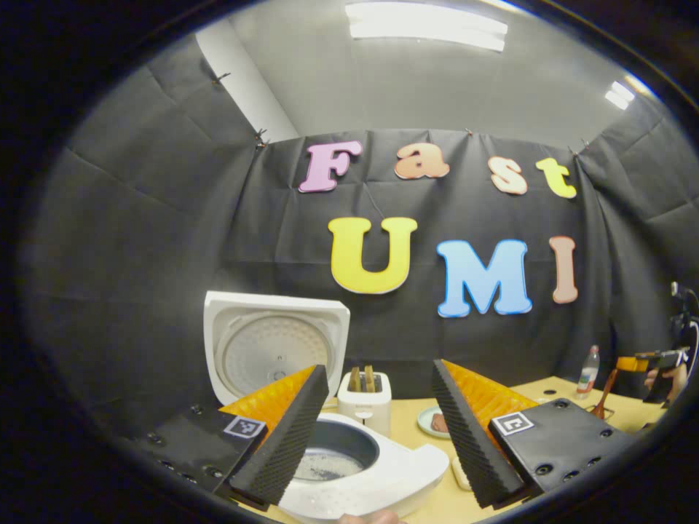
From the viewpoint of this shot, is the spot at pixel 549,352 under 42 cm away?
1. No
2. Yes
1.
What's the spatial distance between the spot at pixel 386,209 and the spot at pixel 333,343?
1. 33.7 cm
2. 66.9 cm
2.
Guess how far the spot at pixel 213,143 is from the lens.
1. 163.7 cm
2. 326.5 cm
3. 82.1 cm
4. 41.2 cm
3.
